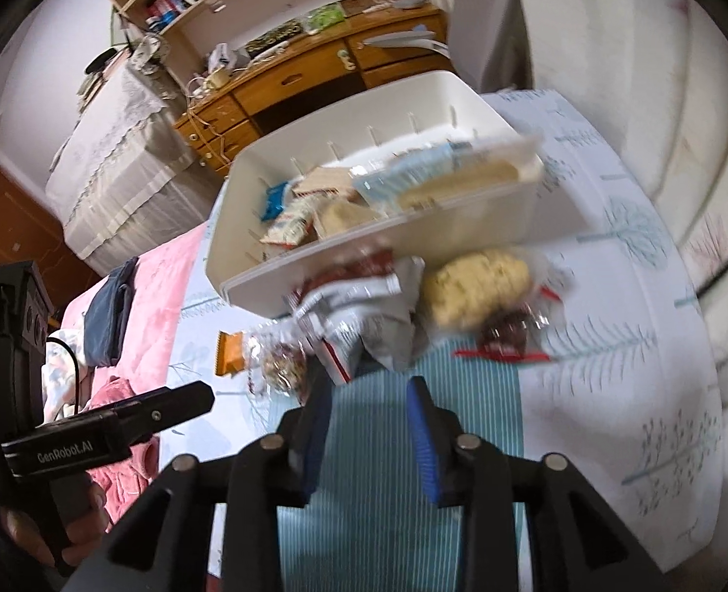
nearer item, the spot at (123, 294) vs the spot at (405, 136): the spot at (405, 136)
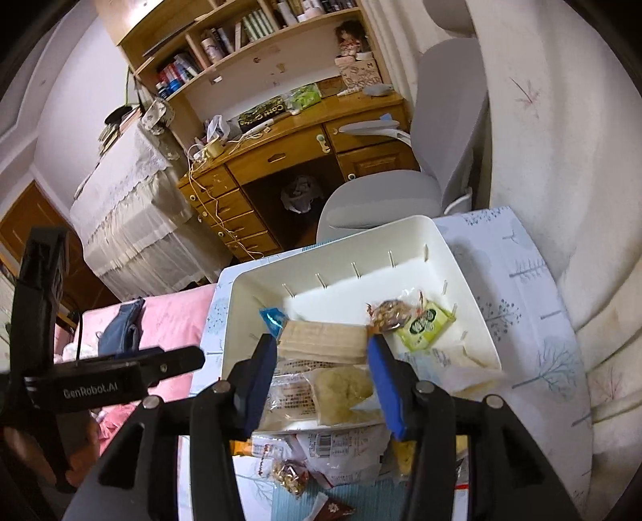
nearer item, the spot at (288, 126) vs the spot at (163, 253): the spot at (288, 126)
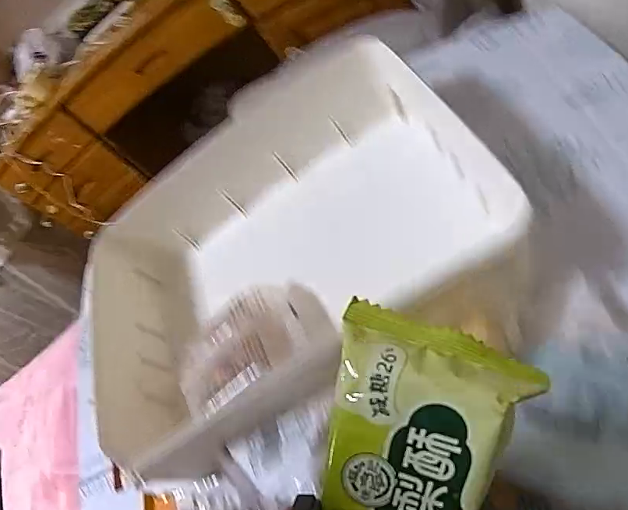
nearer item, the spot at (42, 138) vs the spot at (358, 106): the spot at (358, 106)
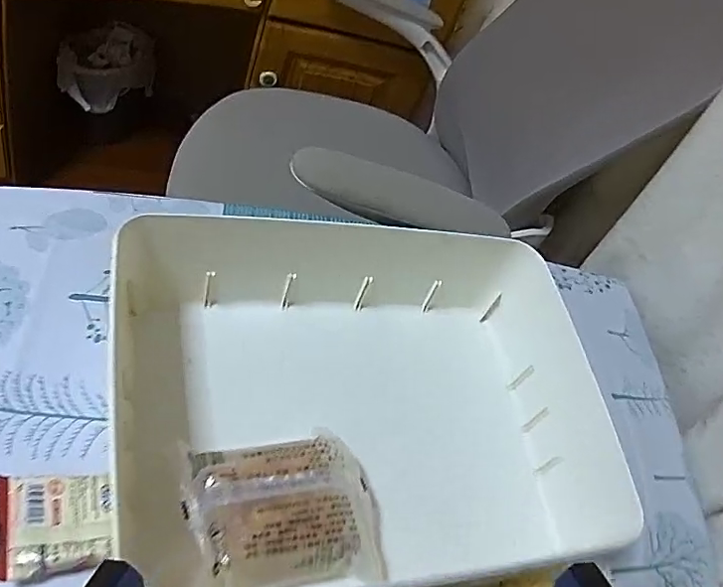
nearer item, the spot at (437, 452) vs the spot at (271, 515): the spot at (271, 515)
